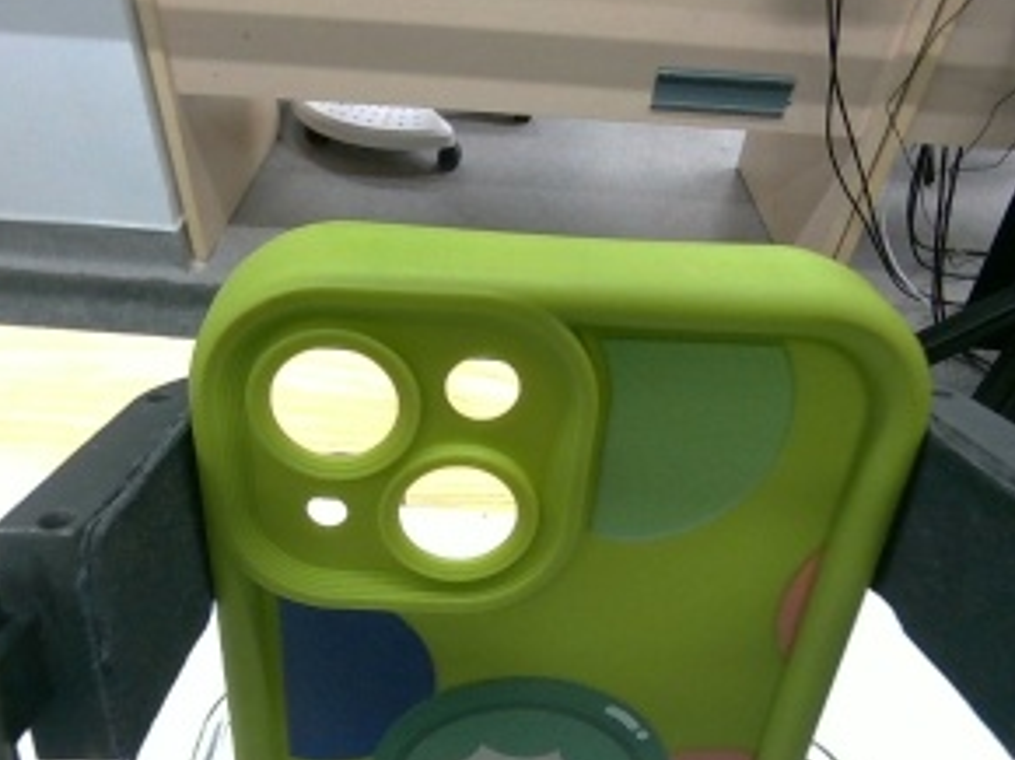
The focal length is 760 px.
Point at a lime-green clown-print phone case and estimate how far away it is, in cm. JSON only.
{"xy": [558, 443], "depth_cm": 7.7}
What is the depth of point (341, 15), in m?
1.159
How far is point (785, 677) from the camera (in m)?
0.089
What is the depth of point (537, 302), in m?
0.071
